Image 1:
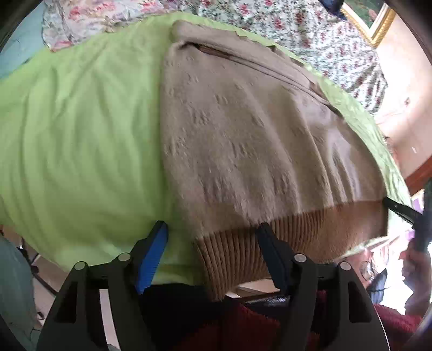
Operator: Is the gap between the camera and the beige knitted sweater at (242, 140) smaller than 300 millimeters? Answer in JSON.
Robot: {"result": true}
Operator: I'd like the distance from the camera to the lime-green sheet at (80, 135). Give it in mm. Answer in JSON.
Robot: {"result_mm": 128}
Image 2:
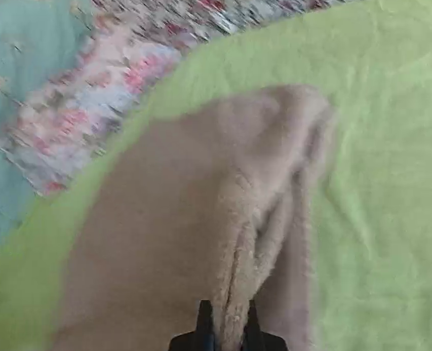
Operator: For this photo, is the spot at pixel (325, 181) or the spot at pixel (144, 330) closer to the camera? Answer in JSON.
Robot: {"result": "spot at pixel (144, 330)"}
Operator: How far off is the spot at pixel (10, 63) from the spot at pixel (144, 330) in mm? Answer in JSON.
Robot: {"result_mm": 623}
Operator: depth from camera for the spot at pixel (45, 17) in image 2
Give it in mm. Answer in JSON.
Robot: {"result_mm": 555}
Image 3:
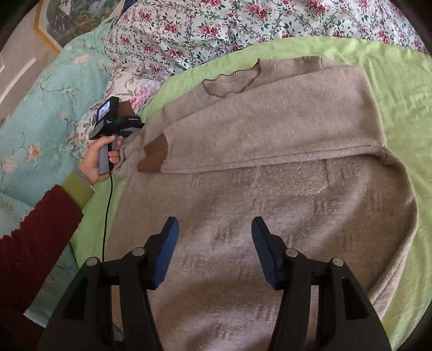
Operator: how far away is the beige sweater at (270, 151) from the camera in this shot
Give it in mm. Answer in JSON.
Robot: {"result_mm": 181}
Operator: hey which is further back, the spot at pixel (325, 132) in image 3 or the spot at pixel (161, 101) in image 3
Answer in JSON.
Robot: {"result": "spot at pixel (161, 101) in image 3"}
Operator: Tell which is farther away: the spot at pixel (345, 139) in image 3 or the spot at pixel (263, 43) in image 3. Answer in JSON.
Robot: {"result": "spot at pixel (263, 43) in image 3"}
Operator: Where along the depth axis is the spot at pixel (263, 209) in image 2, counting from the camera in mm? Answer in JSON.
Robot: {"result_mm": 177}
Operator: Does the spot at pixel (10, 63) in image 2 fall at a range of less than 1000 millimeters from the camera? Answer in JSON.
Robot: {"result": true}
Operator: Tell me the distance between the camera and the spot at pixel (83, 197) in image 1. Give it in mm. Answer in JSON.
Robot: {"result_mm": 109}
